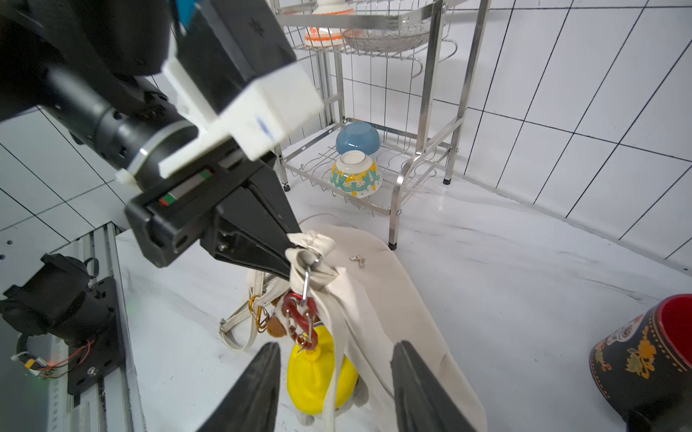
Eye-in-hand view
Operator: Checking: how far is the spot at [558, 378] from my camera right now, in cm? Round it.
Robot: 30 centimeters
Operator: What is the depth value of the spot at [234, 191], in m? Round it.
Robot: 0.15 meters
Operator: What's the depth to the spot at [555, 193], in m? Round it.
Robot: 0.47 meters
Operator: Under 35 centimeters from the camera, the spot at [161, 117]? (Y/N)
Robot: Y
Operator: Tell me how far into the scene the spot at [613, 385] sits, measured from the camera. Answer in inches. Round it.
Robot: 11 inches
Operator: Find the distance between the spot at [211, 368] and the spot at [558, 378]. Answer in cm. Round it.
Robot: 46 centimeters
